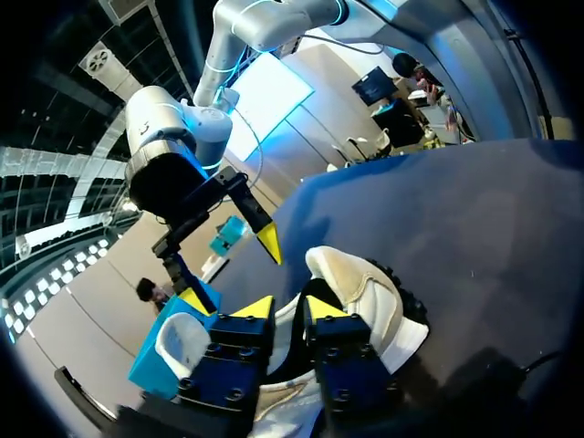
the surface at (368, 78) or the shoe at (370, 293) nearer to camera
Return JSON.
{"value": "shoe at (370, 293)"}
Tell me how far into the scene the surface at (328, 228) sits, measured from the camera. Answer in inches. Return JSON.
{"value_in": 16.5}
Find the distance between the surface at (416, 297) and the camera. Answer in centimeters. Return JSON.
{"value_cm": 15.4}
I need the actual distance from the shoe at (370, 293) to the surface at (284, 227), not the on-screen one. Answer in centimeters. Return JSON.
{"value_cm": 57.1}
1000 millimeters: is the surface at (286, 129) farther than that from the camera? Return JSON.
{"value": true}
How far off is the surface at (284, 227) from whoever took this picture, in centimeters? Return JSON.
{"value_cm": 67.4}
